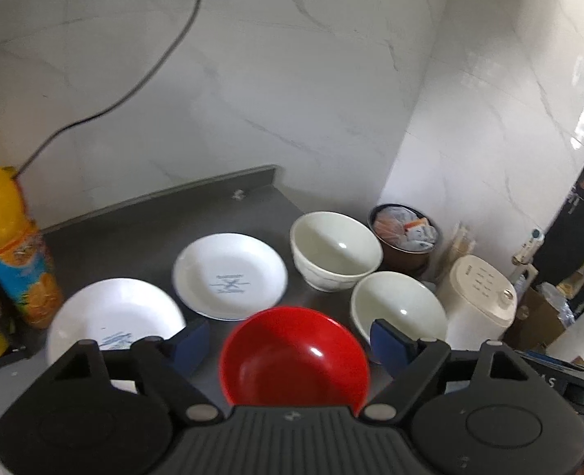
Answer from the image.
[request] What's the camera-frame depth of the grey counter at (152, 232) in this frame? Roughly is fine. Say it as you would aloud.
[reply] five hundred thirty-nine millimetres
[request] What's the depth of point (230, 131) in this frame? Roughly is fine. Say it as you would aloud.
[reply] five hundred seventy-eight millimetres
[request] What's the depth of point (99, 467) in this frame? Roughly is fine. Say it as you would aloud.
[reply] thirty-four millimetres
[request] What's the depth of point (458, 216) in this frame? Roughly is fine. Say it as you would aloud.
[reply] nine hundred twenty-six millimetres
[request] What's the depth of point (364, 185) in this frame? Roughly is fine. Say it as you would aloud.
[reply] one thousand fifty-nine millimetres
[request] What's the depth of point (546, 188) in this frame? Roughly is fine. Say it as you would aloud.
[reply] six hundred forty-five millimetres
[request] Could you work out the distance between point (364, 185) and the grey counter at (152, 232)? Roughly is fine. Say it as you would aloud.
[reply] seven hundred sixty-three millimetres
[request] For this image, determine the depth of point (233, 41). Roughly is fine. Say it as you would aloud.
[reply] four hundred forty-eight millimetres
